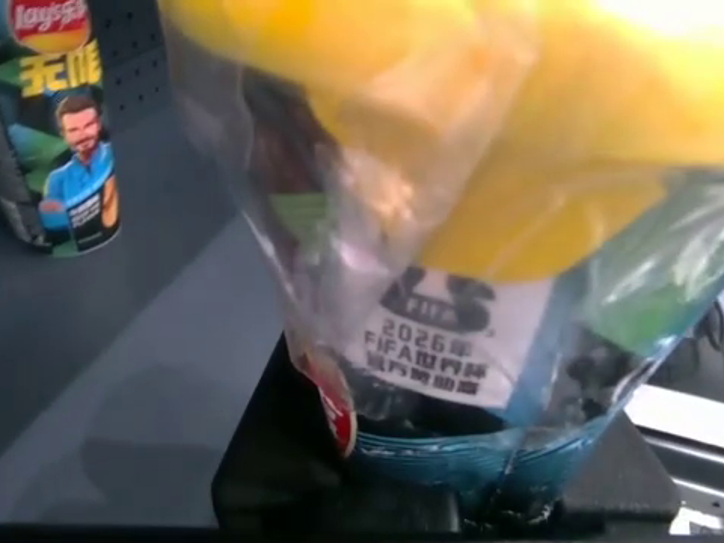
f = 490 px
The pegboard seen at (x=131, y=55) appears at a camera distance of 466mm.
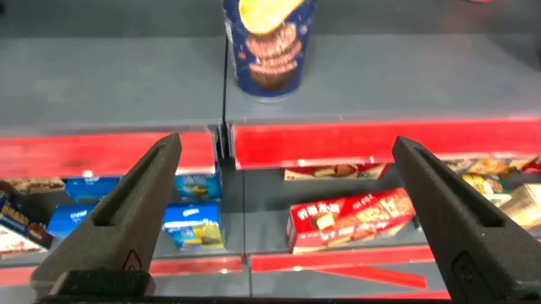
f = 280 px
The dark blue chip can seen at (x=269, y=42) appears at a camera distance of 240mm.
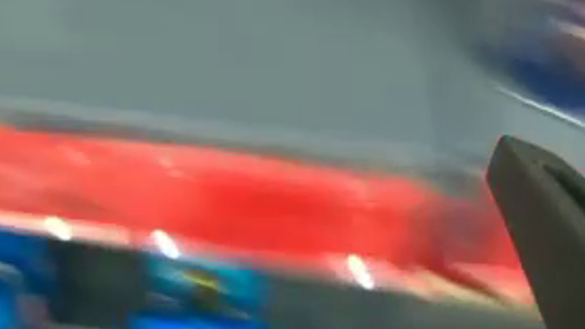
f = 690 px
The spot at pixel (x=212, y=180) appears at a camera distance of 268mm.
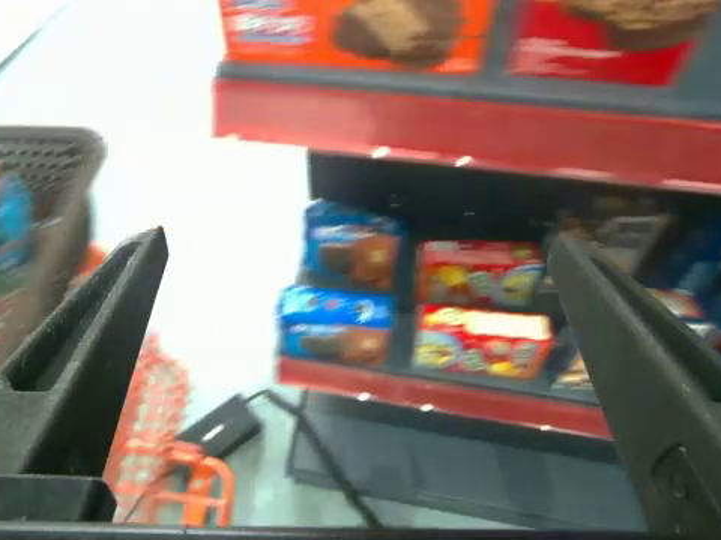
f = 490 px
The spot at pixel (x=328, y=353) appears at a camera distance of 628mm.
